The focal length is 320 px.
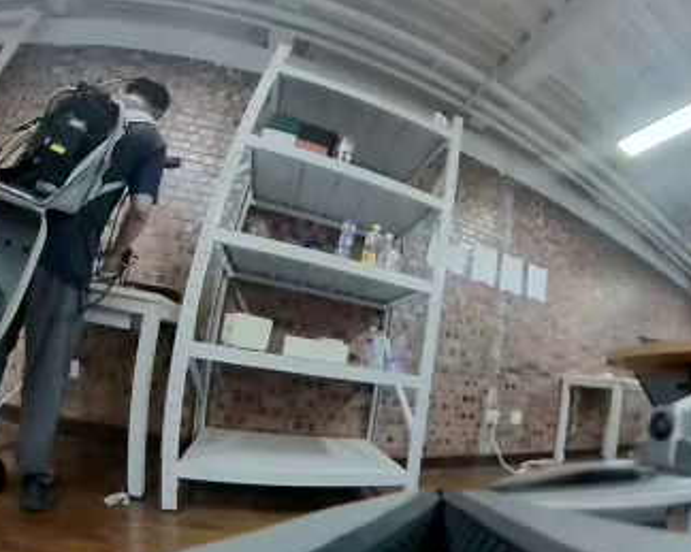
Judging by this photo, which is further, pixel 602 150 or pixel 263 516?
pixel 602 150

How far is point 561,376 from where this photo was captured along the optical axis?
2.122 meters

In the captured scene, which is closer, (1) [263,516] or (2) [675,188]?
(1) [263,516]

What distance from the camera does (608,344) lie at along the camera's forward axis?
2.342m

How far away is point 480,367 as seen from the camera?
6.473 feet

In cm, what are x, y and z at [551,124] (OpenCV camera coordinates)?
(135.7, -112.1, 189.8)

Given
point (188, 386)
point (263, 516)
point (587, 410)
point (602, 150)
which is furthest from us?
point (602, 150)

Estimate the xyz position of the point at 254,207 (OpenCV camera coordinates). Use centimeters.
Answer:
(-51.2, -38.8, 186.3)

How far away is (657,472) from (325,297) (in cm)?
176.8

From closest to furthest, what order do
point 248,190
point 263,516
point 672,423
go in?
1. point 672,423
2. point 263,516
3. point 248,190

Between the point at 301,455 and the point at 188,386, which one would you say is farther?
the point at 188,386

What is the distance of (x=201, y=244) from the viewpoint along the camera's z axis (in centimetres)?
118.7

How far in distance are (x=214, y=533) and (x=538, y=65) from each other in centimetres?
291.1

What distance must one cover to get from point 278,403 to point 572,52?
2.815 m

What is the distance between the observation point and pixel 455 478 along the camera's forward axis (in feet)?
5.190

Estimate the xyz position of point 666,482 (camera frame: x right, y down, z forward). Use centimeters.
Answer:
(13.6, 8.6, 7.6)

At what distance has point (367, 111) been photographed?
1.596m

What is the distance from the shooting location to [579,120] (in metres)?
2.182

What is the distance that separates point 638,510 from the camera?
0.212 feet

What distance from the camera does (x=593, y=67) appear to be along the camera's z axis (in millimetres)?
1716

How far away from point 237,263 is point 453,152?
120.6cm

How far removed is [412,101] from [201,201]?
169.0 centimetres

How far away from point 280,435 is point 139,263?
117.8cm
